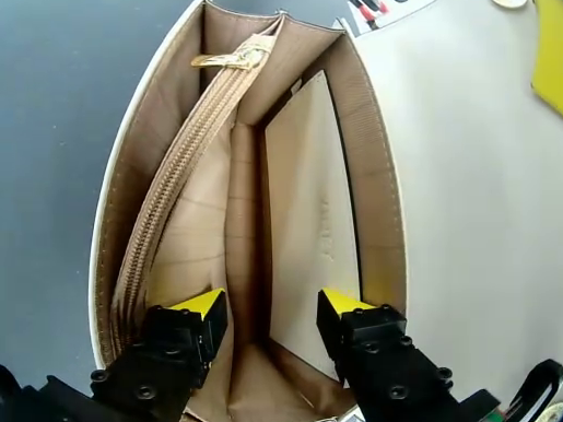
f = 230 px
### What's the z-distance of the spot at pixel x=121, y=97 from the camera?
12.5 centimetres

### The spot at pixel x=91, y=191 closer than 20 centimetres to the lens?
yes

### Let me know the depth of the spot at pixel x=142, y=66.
13.3 centimetres

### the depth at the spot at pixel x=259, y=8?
20.9 centimetres

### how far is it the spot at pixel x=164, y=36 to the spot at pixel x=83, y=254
18.7 centimetres

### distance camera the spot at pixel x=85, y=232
11.1 centimetres

